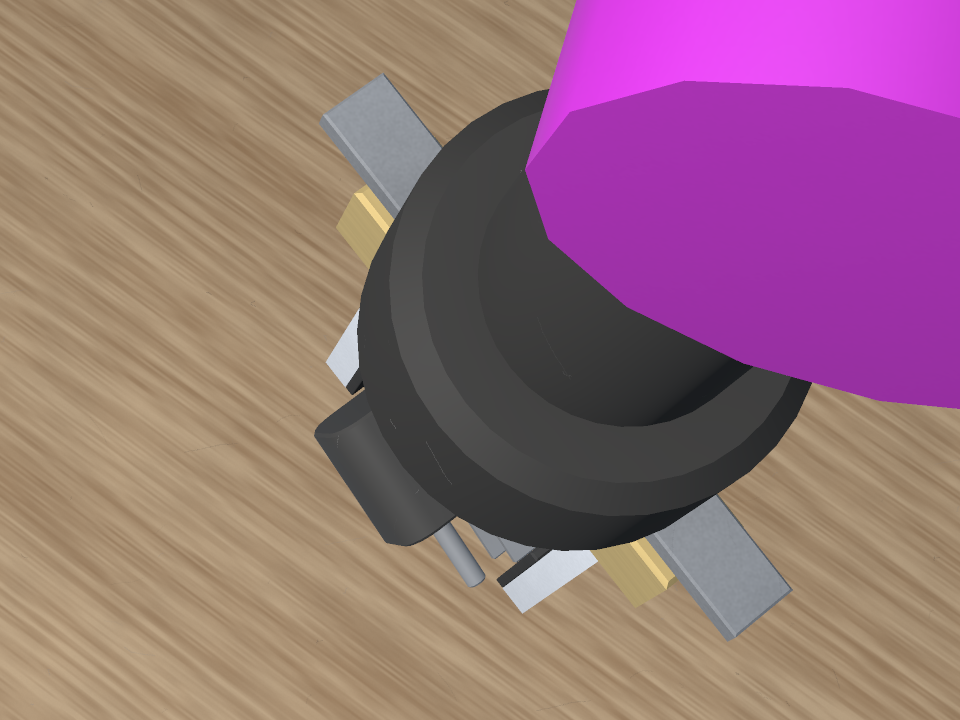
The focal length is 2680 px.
Figure out whether the spot at pixel (789, 449) or the spot at pixel (667, 516) is nearer the camera. Use a full sentence.

In this photo, of the spot at pixel (667, 516) and the spot at pixel (789, 449), the one closer to the camera is the spot at pixel (667, 516).

Less than 0.7 meters between the lens and the spot at pixel (12, 7)?

No

What's the depth to the spot at pixel (449, 152), in m? Use a full sentence.

The distance between the lens and the spot at pixel (449, 152) is 0.45 meters.

Distance of the spot at pixel (601, 436) relative to the spot at pixel (789, 449), in m? Use a full sentence.

The distance of the spot at pixel (789, 449) from the spot at pixel (601, 436) is about 1.19 meters.

The spot at pixel (174, 149) — depth, in m? Use a full sentence.

The image puts the spot at pixel (174, 149) at a depth of 1.67 meters.

